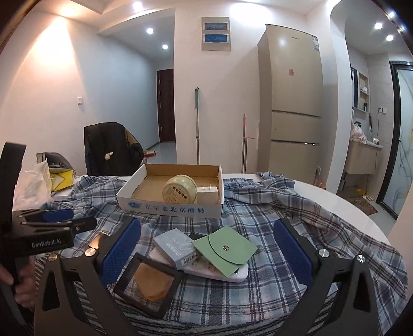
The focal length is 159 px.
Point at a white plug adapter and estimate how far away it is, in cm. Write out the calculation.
Location: (208, 195)
Endpoints: (196, 194), (218, 194)
Size in the image = 218 - 196 = 22 px
Actual size ≈ 4.5 cm
Distance = focal length * actual size / size in the image = 159 * 4.5 / 22 = 32.5 cm
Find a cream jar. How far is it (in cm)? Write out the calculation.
Location: (180, 191)
Endpoints: (163, 189), (196, 189)
Size in the image = 196 - 163 = 33 px
Actual size ≈ 7.1 cm
Distance = focal length * actual size / size in the image = 159 * 7.1 / 33 = 34.2 cm
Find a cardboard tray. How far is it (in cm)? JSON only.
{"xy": [168, 207], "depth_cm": 31.3}
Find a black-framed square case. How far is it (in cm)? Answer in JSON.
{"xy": [147, 284], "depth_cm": 15.7}
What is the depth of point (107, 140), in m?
1.32
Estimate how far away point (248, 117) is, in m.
1.61
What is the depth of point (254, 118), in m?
1.61
